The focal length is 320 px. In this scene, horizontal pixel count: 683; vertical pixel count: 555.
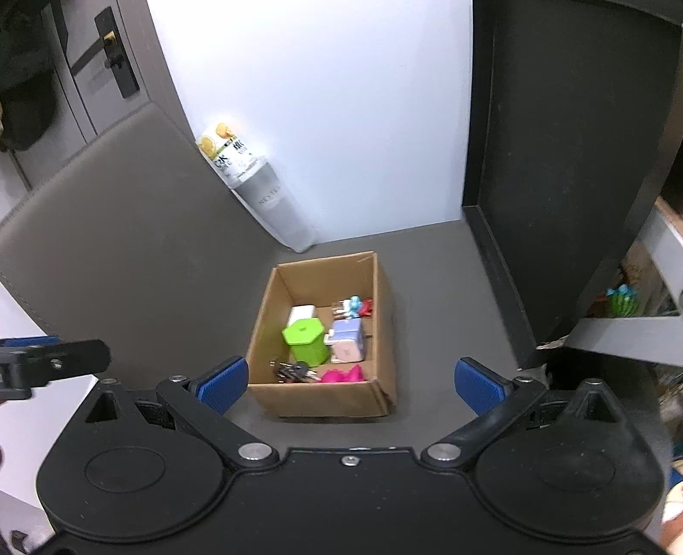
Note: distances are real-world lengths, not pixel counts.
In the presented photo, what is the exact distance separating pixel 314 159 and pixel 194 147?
22.6 centimetres

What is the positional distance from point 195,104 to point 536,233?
2.017 feet

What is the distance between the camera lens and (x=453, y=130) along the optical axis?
1.640 feet

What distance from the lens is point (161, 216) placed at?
40.9cm

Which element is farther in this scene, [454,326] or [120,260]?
[454,326]

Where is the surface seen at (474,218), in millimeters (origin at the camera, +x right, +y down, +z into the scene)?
(248, -113, 564)

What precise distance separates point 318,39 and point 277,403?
0.540 meters

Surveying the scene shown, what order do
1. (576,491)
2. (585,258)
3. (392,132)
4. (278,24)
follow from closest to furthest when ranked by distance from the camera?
1. (576,491)
2. (585,258)
3. (278,24)
4. (392,132)

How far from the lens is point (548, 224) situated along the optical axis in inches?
13.05

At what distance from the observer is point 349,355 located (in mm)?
421

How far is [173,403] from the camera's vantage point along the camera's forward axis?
72 mm

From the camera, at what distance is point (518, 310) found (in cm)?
42.1

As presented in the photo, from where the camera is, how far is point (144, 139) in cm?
40.0

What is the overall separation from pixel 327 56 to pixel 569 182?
0.405 metres

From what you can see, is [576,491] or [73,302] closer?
[576,491]

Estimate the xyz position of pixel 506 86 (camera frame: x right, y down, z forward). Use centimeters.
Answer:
(24.0, -28.5, 36.7)

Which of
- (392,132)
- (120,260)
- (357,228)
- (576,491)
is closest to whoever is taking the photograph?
(576,491)

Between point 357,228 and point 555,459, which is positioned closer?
point 555,459

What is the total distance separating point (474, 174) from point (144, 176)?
558mm

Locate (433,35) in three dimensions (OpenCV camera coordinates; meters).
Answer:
(0.140, -0.380, 0.383)

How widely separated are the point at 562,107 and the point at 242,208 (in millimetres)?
547

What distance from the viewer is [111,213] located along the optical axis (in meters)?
0.331

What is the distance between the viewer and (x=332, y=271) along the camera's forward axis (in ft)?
1.550
